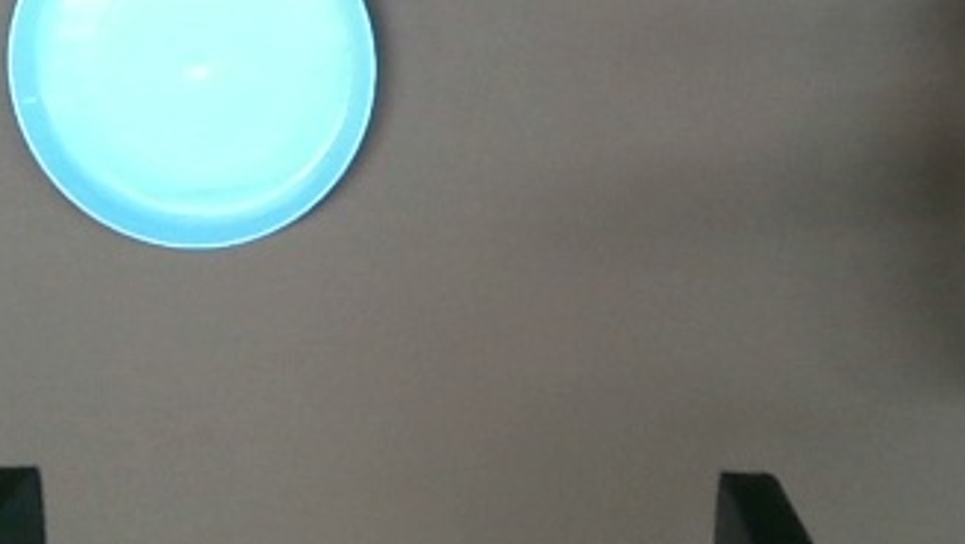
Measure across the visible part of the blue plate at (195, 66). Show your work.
Actual size ≈ 18.8 cm
Edges: (7, 64), (378, 64)
Size in pixels = 378 - 7 = 371 px
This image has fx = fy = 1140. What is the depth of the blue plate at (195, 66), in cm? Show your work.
Distance = focal length · actual size / size in pixels = 1140 · 18.8 / 371 = 57.8 cm
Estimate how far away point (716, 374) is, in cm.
61.1
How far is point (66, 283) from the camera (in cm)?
60.6
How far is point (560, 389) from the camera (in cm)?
61.2
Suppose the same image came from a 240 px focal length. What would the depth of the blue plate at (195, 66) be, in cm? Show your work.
Distance = focal length · actual size / size in pixels = 240 · 18.8 / 371 = 12.2 cm
